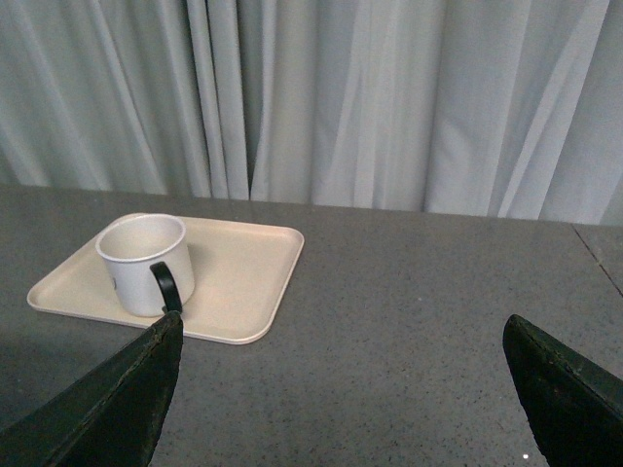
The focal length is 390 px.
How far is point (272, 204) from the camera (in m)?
0.694
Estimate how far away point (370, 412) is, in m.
0.343
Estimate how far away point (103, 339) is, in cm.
42.1
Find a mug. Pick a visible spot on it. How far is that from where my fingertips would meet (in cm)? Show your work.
Where the fingertips would meet: at (342, 325), depth ≈ 10.0 cm
Mug: at (137, 276), depth ≈ 40.6 cm
Forward = object depth - fingertip depth = 40.6 - 10.0 = 30.6 cm
Right of the fingertips ≈ -19.1 cm
Down from the fingertips ≈ 1.8 cm
Total distance = sqrt(forward^2 + right^2 + down^2) = sqrt(30.6^2 + (-19.1)^2 + 1.8^2) = 36.1 cm
